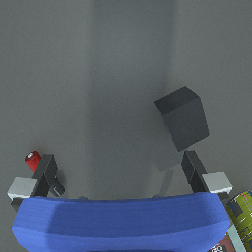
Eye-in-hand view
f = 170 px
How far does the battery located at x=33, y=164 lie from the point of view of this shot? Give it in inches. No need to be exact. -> I'd say 5 inches.
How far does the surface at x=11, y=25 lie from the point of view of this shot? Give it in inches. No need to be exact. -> I'd say 3 inches.
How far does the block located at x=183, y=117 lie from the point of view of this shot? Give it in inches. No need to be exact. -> I'd say 4 inches.
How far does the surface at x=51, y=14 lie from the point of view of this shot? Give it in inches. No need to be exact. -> I'd say 3 inches.
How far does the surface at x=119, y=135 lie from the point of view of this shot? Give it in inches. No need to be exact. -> I'd say 5 inches.
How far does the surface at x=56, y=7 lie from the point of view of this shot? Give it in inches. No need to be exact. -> I'd say 3 inches.
